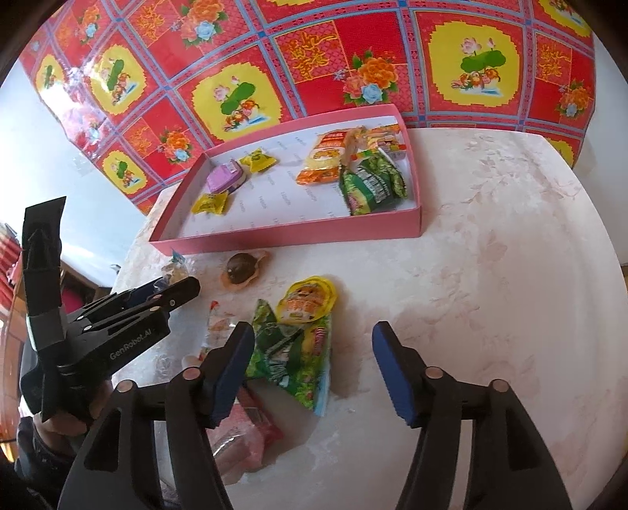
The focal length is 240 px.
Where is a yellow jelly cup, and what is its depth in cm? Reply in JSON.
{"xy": [307, 300], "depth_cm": 14.6}
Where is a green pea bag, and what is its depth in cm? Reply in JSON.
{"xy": [295, 359], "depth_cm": 12.4}
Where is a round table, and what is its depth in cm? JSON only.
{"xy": [491, 254], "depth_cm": 13.8}
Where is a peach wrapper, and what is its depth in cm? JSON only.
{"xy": [241, 268], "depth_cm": 19.0}
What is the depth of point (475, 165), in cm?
18.0
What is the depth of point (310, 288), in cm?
15.5
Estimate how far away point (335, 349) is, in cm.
14.5
